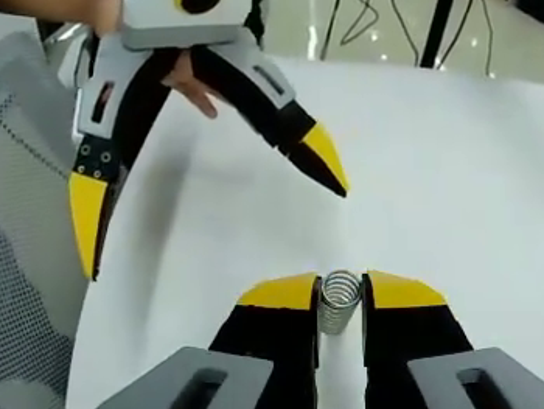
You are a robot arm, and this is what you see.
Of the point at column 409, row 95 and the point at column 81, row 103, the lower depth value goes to the point at column 81, row 103.
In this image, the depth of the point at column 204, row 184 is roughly 29.8 centimetres.
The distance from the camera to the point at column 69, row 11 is 18.9 centimetres.
